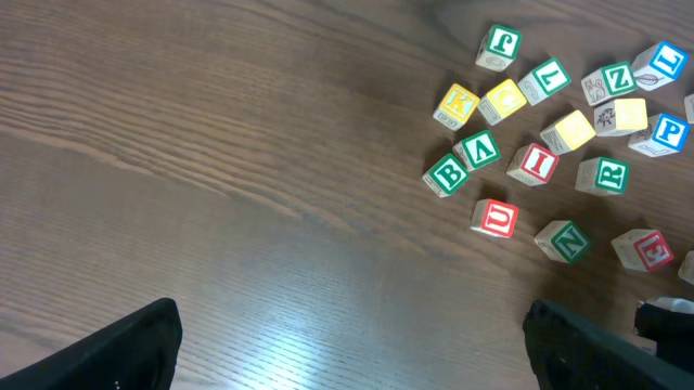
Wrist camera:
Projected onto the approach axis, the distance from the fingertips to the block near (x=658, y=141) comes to 0.255 m.
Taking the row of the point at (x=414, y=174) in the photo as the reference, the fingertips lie below it.
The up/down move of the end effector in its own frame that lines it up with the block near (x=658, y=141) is 0.029 m down.
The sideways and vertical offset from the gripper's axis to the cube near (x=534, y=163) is 0.176 m right and 0.047 m down.
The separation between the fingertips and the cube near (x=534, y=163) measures 0.305 m.
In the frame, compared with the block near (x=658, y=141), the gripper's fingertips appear lower.
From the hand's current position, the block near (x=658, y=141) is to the right.
